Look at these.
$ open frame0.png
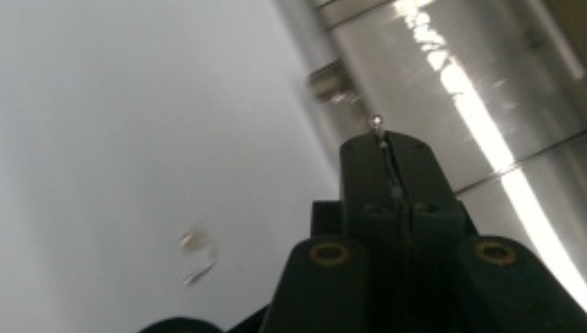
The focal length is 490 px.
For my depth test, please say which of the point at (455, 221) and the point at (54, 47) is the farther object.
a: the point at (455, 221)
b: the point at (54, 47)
b
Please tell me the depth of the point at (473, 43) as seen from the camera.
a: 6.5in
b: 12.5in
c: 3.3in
a
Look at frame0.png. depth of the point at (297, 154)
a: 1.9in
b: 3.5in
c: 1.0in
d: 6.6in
d
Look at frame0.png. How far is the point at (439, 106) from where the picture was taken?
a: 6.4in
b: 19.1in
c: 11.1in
a
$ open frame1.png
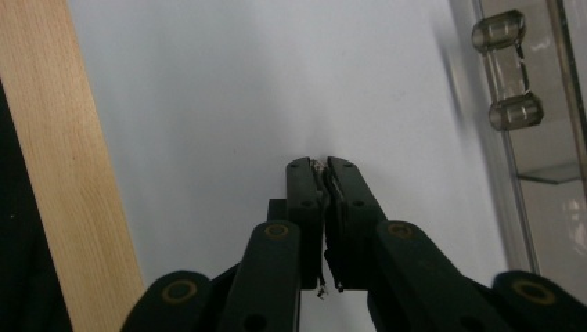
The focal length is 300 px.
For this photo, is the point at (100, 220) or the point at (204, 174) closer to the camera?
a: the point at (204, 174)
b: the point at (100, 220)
a
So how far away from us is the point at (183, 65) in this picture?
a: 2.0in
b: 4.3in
b
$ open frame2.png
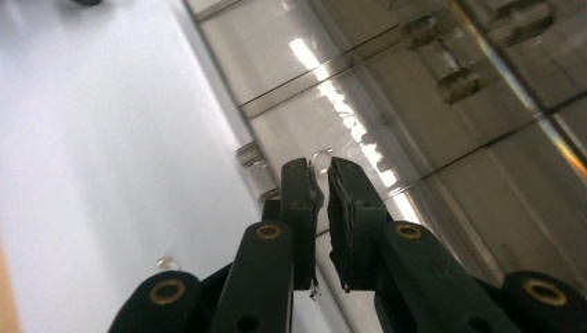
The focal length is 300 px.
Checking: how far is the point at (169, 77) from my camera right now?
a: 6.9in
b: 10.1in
a
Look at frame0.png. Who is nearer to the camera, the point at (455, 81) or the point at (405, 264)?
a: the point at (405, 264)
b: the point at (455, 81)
a
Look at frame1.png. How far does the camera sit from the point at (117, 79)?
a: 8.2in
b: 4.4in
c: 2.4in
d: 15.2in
b
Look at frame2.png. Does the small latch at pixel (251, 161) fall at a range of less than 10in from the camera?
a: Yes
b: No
a
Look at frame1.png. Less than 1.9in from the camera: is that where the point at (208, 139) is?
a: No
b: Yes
a
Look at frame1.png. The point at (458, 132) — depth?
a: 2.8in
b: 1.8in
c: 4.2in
c
